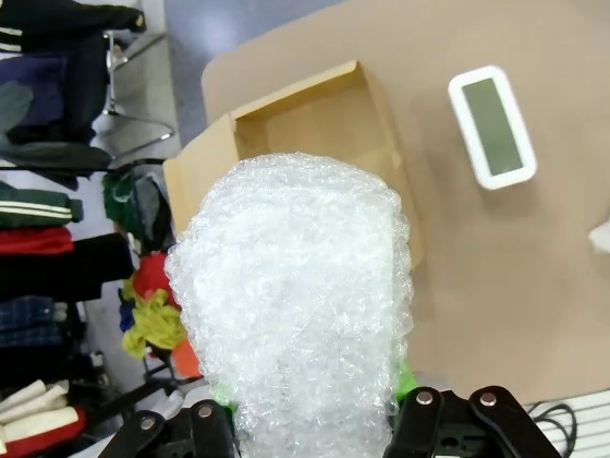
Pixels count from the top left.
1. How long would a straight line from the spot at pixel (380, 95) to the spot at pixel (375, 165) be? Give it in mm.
~94mm.
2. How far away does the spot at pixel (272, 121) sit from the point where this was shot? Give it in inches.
~22.0in.
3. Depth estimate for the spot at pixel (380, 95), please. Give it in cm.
~45.9cm.
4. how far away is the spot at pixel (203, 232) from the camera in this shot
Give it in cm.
~10.3cm.
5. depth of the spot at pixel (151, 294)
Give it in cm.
~162.8cm.
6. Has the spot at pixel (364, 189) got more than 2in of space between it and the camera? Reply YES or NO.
YES.
